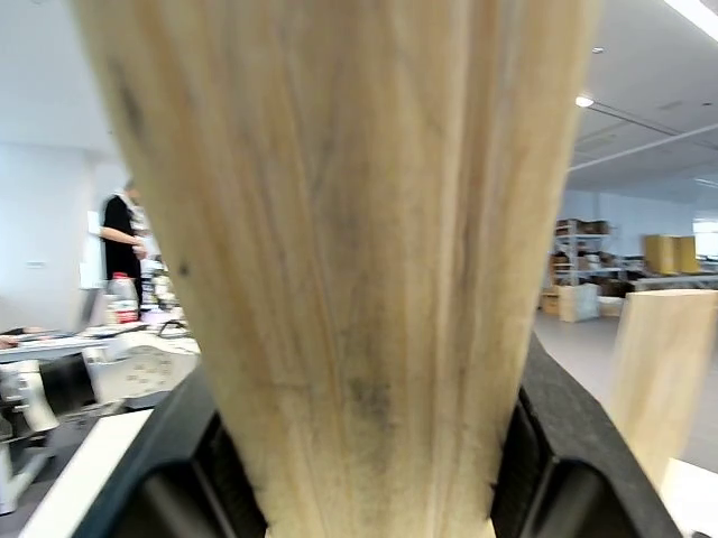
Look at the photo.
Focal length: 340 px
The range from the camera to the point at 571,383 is 6.4 cm.
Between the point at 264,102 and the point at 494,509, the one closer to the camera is the point at 264,102.
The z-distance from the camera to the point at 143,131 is 4.1 cm.
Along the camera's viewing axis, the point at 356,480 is 6.3 cm out.
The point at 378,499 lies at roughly 6.5 cm from the camera.
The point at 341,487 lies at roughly 6.4 cm from the camera.
